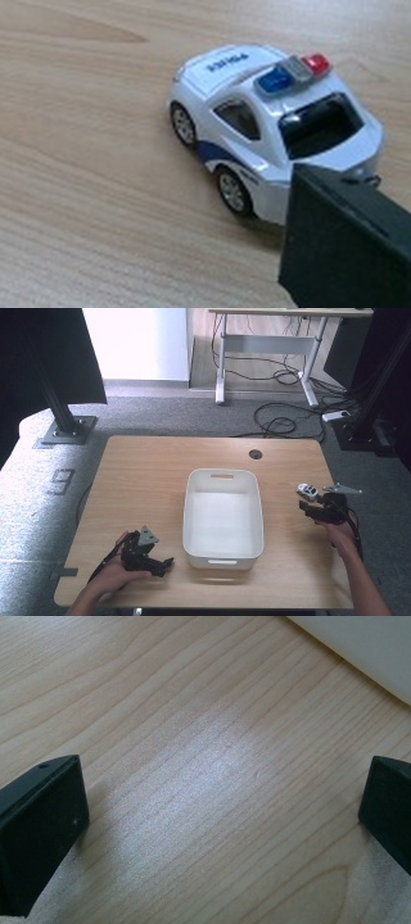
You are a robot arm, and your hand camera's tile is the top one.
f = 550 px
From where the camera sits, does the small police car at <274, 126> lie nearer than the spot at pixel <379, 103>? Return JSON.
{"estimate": true}

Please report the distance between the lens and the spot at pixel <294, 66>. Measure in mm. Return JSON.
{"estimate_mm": 149}

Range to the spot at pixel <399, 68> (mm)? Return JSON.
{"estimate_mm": 209}

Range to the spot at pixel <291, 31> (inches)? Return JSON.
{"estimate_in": 8}

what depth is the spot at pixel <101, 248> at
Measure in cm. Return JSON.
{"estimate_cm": 15}

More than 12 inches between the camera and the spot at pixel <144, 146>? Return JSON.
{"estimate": false}

